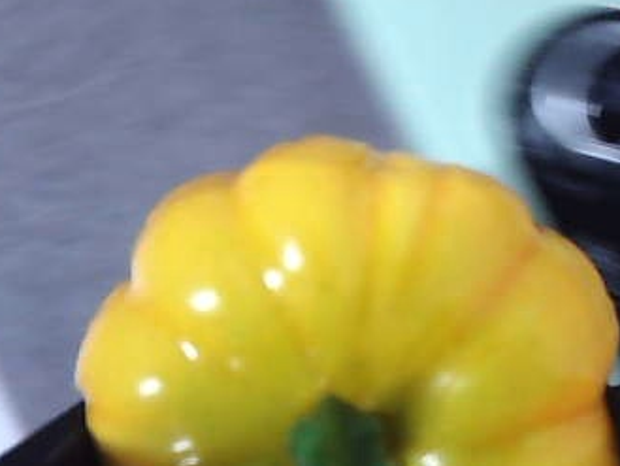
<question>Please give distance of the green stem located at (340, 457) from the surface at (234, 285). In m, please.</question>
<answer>0.023 metres.</answer>
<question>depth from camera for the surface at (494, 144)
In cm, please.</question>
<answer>21.0 centimetres.</answer>
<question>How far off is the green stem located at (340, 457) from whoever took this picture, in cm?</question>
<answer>9.2 centimetres.</answer>
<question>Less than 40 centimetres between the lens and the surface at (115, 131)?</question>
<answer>Yep.</answer>
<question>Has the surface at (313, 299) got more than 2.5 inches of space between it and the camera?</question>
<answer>Yep.</answer>
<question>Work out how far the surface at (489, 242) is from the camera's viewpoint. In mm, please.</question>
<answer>100 millimetres.</answer>
